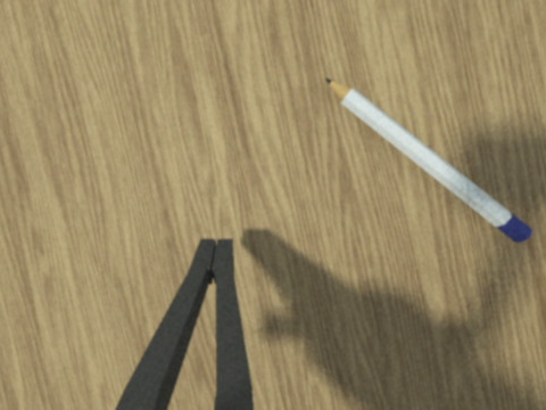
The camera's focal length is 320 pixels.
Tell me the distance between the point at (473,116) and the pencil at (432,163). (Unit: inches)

1.4

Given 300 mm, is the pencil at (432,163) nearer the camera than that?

yes

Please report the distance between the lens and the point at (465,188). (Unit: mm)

169

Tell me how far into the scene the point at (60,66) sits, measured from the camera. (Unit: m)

0.205

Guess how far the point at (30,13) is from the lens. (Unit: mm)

206

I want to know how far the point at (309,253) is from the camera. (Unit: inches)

7.6

